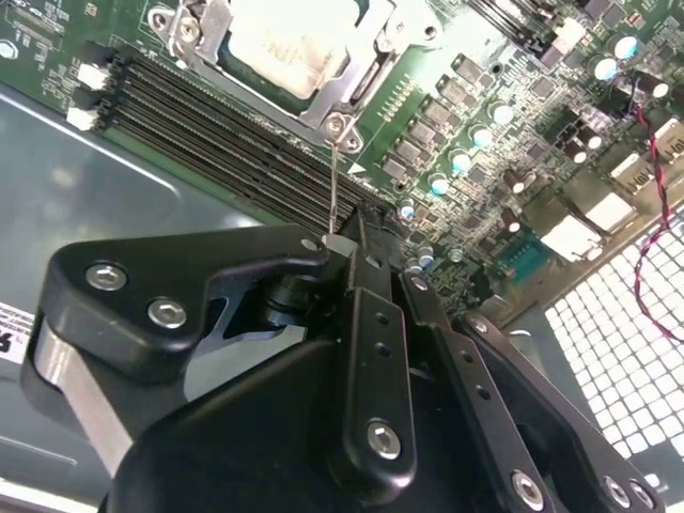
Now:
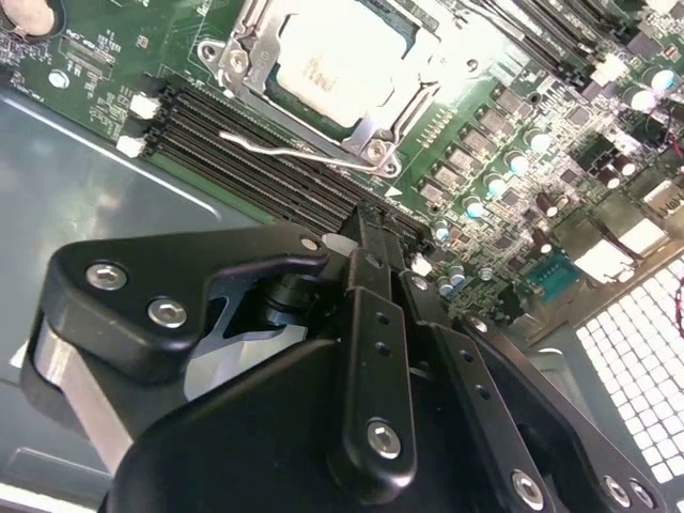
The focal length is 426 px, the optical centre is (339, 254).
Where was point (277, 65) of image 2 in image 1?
[228, 33]
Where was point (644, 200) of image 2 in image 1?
[612, 175]
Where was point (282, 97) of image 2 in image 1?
[238, 69]
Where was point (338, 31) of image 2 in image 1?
out of view
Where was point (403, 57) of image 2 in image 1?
[356, 24]
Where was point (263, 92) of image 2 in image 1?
[216, 62]
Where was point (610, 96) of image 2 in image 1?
[574, 66]
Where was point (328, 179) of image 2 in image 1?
[289, 155]
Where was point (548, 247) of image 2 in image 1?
[517, 225]
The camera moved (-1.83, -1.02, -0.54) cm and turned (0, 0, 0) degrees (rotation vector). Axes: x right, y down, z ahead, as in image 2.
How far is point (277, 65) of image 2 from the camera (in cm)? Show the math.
Match in image 1: (228, 33)
Lens distortion: small
Corrected for the turn = (228, 33) rotated by (0, 0, 0) degrees = (228, 33)
Parallax in x = 228 − 277 = -49 px
Pixels from centre = 228 − 339 = -111 px
Depth = (focal length × move right − pixels from centre × move ahead) ÷ parallax = (426 × (-1.83) − (-111) × (-0.54)) ÷ (-49) = (-779.58 − 59.94) ÷ (-49) = -839.52 ÷ (-49) = 17.1 cm
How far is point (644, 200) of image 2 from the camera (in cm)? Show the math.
Match in image 1: (612, 175)
Lens distortion: small
Corrected for the turn = (612, 175) rotated by (0, 0, 0) degrees = (612, 175)
Parallax in x = 612 − 644 = -32 px
Pixels from centre = 612 − 339 = 273 px
Depth = (focal length × move right − pixels from centre × move ahead) ÷ parallax = (426 × (-1.83) − 273 × (-0.54)) ÷ (-32) = (-779.58 − (-147.42)) ÷ (-32) = -632.16 ÷ (-32) = 19.8 cm
